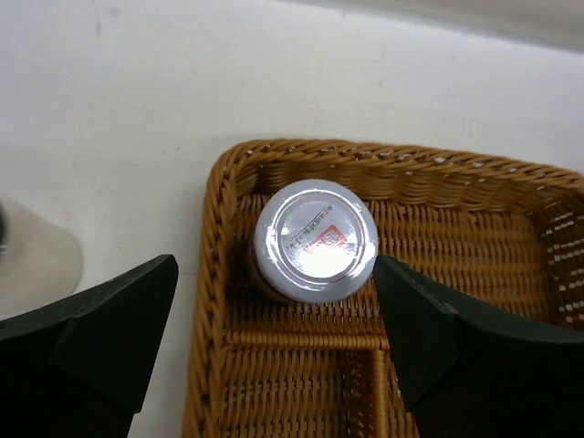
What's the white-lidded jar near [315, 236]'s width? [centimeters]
6.2 cm, roughly.

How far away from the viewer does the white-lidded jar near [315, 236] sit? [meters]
0.174 m, roughly.

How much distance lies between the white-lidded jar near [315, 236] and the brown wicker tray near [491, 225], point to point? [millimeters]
Just about 203 mm.

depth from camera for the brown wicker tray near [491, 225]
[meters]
Around 0.299 m.

